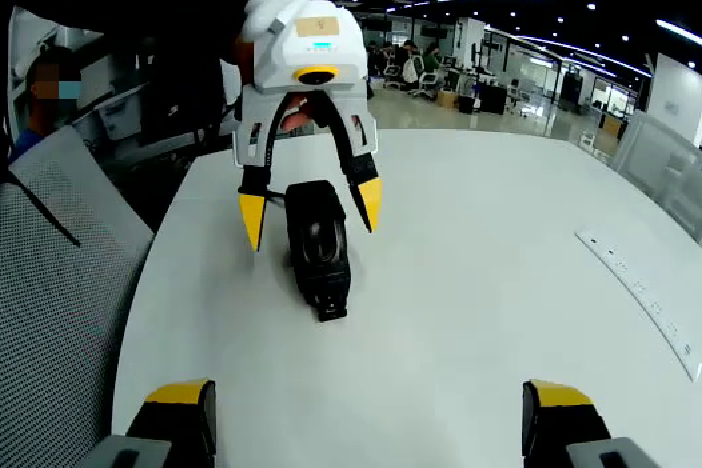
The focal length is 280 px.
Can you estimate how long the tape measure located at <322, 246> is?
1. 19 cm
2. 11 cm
2
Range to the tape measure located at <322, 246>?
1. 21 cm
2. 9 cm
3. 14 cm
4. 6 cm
1
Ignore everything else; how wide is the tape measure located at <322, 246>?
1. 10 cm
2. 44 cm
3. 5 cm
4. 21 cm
3
